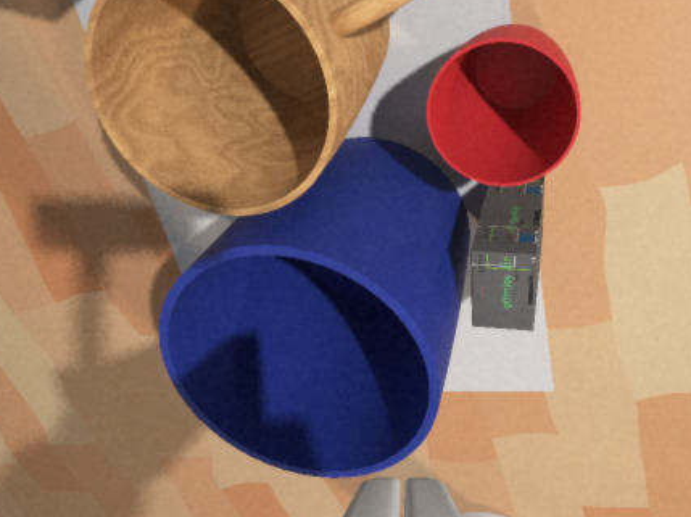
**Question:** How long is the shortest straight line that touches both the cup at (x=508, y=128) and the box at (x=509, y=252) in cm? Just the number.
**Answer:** 2.5

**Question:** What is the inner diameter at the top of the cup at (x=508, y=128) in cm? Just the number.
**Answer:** 6.0

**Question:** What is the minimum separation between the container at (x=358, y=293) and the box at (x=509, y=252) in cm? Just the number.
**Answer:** 0.8

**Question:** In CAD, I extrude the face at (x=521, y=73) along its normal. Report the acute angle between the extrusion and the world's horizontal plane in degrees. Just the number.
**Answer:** 90

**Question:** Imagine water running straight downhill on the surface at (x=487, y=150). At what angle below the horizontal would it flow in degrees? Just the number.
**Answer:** 83

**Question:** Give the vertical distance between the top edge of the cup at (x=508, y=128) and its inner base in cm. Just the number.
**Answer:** 7.0

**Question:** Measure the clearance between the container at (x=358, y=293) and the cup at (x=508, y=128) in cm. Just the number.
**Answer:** 3.3

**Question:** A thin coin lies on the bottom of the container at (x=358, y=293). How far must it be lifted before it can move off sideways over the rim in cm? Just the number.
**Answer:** 13.1

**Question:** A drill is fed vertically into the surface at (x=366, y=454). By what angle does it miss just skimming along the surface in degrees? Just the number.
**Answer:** 0

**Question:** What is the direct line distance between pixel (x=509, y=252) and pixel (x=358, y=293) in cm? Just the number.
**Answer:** 15.8

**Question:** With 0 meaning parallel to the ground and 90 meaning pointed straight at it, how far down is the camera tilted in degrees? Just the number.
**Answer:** 54

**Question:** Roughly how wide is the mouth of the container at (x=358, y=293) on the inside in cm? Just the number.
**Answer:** 11.8

